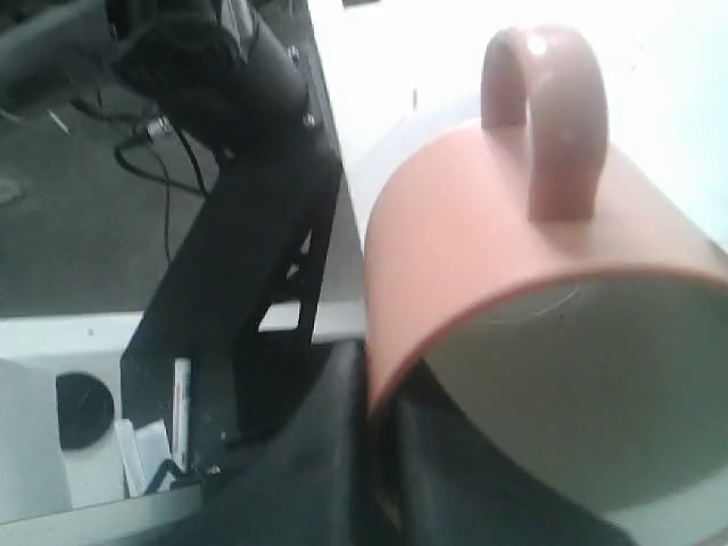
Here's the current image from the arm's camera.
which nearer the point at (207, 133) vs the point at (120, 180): point at (207, 133)
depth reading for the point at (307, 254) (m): 0.485
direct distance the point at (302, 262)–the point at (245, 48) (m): 0.184
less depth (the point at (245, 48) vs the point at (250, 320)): point at (245, 48)
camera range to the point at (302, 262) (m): 0.491
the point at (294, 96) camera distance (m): 0.446
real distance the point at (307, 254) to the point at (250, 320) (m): 0.077
